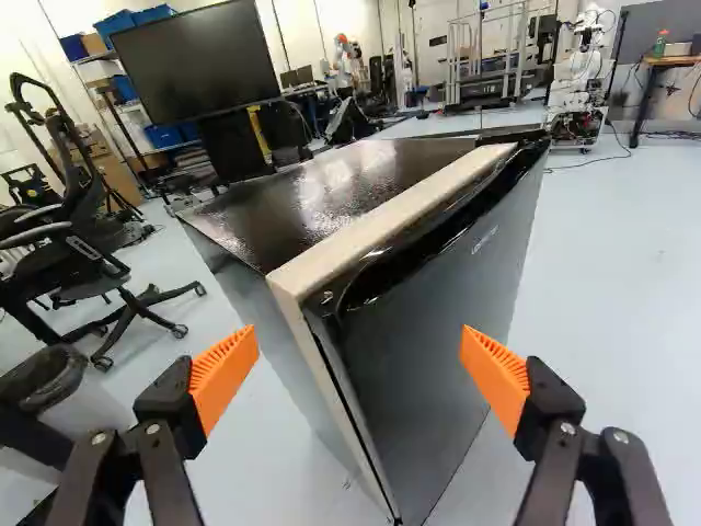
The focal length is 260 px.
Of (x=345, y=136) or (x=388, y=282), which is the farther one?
(x=345, y=136)

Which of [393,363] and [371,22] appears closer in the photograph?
[393,363]

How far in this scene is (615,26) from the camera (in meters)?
2.203

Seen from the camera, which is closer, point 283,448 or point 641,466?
point 641,466

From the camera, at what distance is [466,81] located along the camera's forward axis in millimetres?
5519

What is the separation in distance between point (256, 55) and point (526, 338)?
124.21 inches

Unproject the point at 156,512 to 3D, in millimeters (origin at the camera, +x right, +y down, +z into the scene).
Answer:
(-62, 71, 75)

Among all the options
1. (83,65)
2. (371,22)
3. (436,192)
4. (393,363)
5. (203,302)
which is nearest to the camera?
(393,363)

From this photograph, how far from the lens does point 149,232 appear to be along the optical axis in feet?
9.334

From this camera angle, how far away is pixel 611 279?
1197 millimetres

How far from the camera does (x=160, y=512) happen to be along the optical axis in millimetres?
75

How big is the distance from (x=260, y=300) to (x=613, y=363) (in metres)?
1.177

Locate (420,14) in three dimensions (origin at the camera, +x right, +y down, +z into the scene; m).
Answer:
(1.595, -7.138, 7.037)

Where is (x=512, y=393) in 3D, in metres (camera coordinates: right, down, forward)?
(0.071, 0.057, 0.124)

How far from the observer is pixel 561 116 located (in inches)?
99.72

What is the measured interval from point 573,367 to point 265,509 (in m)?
1.047

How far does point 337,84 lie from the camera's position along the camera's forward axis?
4.831 metres

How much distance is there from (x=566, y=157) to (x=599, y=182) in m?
0.761

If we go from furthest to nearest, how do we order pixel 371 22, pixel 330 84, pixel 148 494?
pixel 371 22
pixel 330 84
pixel 148 494

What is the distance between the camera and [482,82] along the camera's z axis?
537.3cm

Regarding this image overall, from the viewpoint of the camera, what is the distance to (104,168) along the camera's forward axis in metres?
3.409

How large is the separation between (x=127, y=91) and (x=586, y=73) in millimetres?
4363

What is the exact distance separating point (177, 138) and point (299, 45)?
384.6 cm
